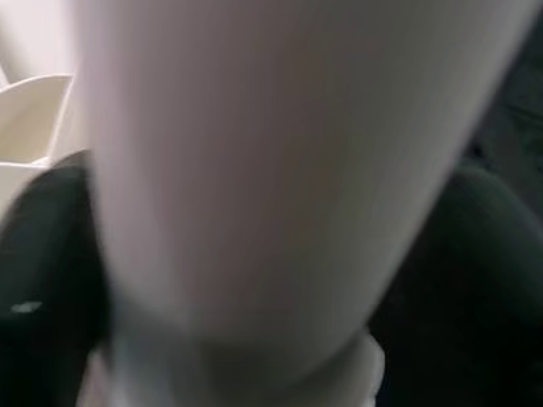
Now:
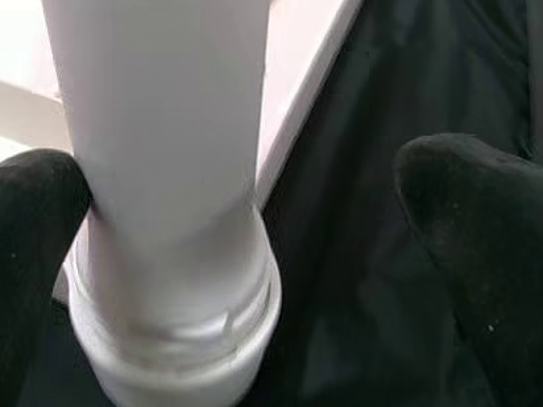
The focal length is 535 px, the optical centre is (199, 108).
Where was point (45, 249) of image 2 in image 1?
on the gripper
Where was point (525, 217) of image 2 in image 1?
on the gripper
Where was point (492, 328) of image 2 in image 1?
on the gripper
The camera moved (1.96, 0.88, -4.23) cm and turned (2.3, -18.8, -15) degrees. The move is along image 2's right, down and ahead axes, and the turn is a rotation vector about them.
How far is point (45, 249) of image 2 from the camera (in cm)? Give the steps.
In image 1: it moves with the camera, so can't triangulate
Estimated depth ≈ 7.4 cm
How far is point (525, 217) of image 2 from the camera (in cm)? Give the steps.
In image 1: it moves with the camera, so can't triangulate
Estimated depth ≈ 6.8 cm
